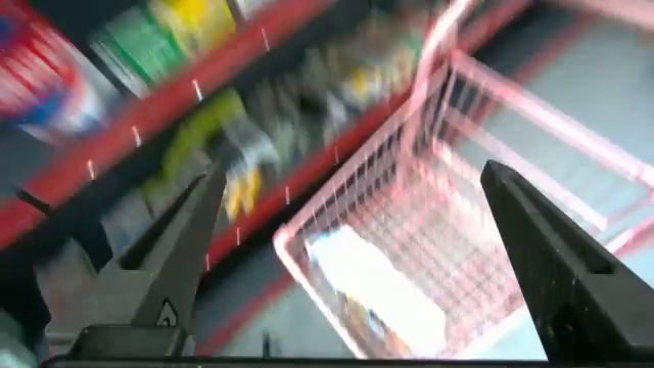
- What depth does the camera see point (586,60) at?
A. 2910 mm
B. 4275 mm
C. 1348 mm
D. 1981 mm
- C
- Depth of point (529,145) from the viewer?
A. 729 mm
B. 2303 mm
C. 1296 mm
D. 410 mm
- C
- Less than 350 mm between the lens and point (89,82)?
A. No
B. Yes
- A
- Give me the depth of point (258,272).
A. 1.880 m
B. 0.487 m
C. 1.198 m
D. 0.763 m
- C
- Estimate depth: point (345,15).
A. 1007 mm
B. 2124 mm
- A
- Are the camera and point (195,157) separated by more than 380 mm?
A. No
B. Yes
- B
